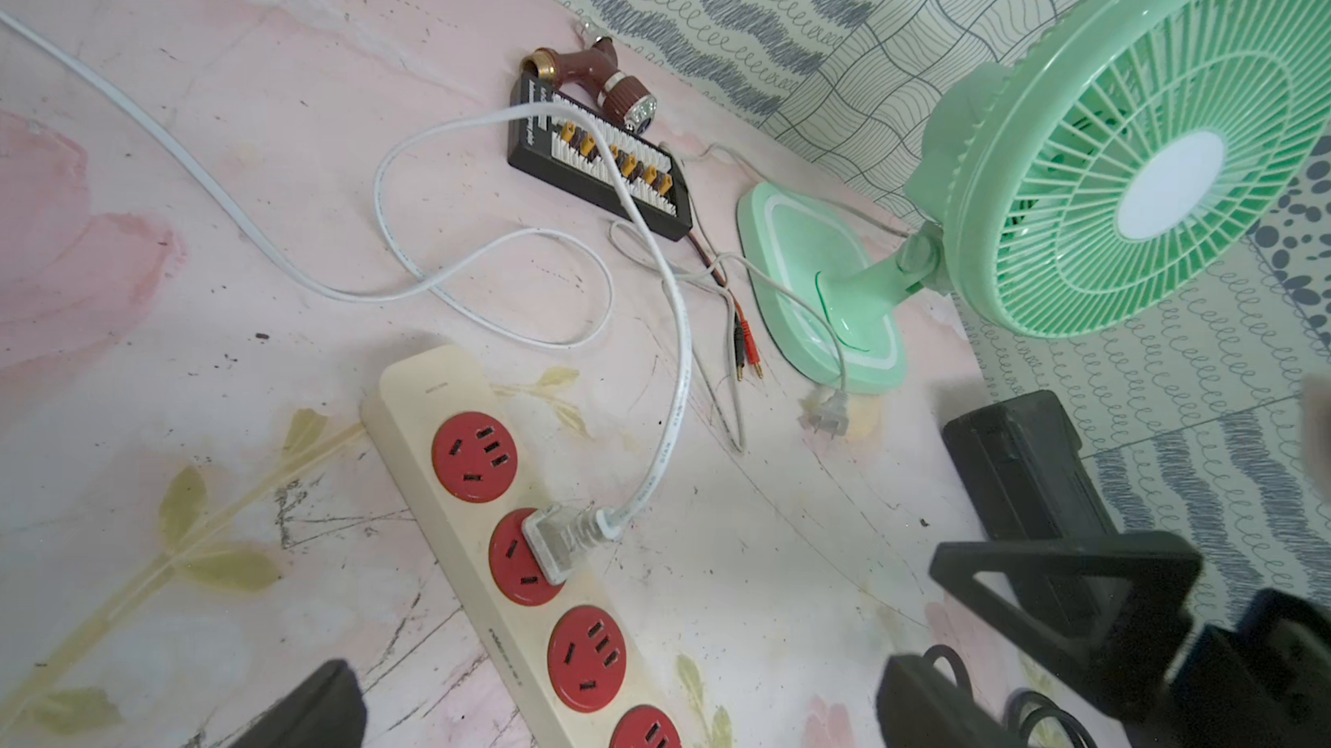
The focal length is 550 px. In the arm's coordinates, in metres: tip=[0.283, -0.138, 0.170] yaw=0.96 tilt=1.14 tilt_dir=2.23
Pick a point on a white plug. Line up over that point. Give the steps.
White plug: pixel (558, 539)
Where the gripper would land: (397, 729)
Offset right in the image: about 0.036 m
Offset up in the image: about 0.060 m
Image right, in the arm's axes = (cos(yaw), sin(yaw)) = (cos(0.96), sin(0.96)) = (0.574, 0.819)
Image up, in the arm's axes = (-sin(yaw), cos(yaw)) = (-0.819, 0.574)
Move = offset right * image right + offset up * image up = 0.036 * (0.574, 0.819) + 0.060 * (-0.819, 0.574) = (-0.028, 0.064) m
Goal = tip + move = (0.283, -0.138) + (-0.028, 0.064) = (0.255, -0.074) m
Length of the move = sqrt((-0.028)^2 + 0.064^2) = 0.070 m
Lined up already (within 0.02 m)? 0.070 >= 0.02, so no
